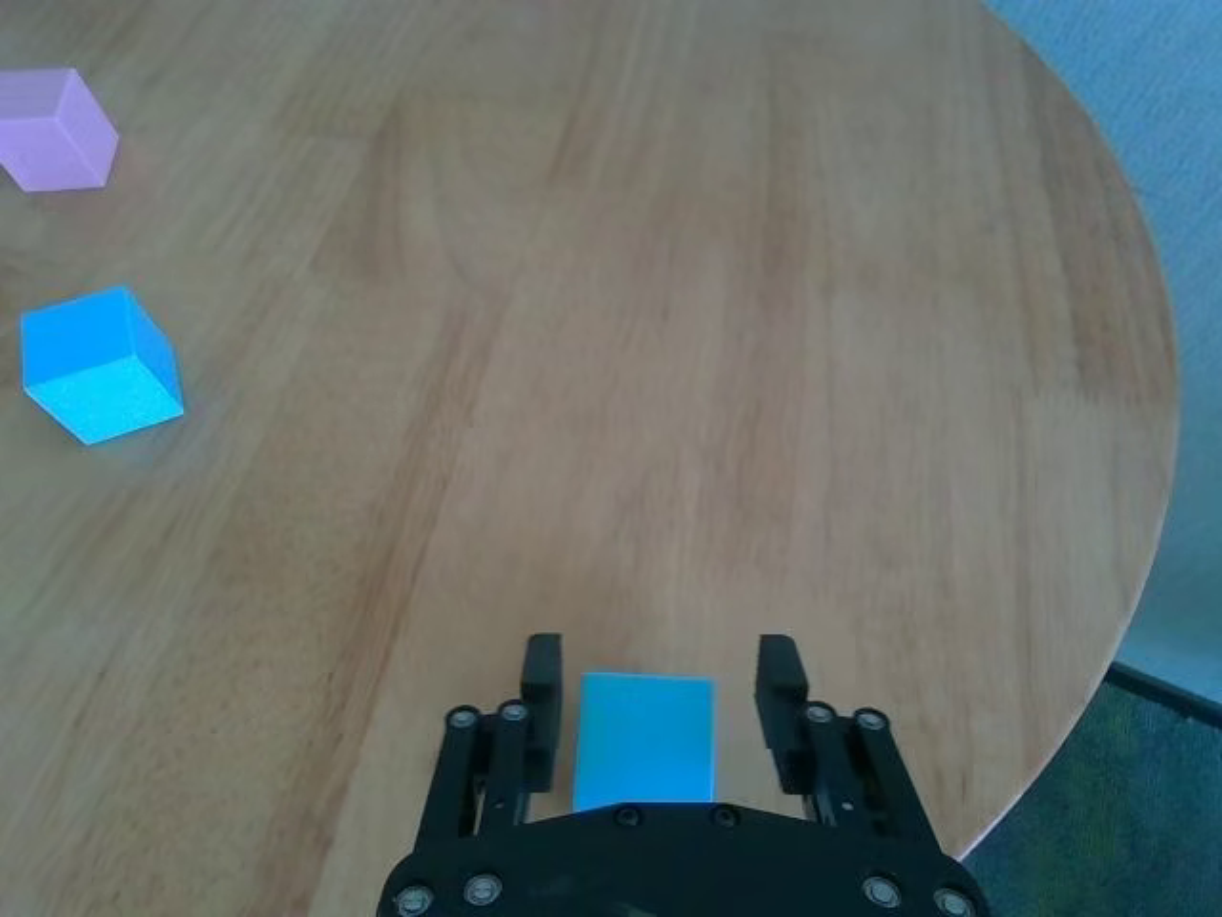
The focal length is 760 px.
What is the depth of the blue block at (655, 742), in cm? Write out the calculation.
Physical span: about 3.0 cm
Opposite edges: (577, 742), (715, 742)
Apparent span = 715 - 577 = 138 px
Distance from the camera = focal length * physical span / apparent span = 760 * 3.0 / 138 = 16.5 cm
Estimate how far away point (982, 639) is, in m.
0.208
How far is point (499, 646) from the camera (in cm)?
20.5
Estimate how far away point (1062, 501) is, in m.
0.229
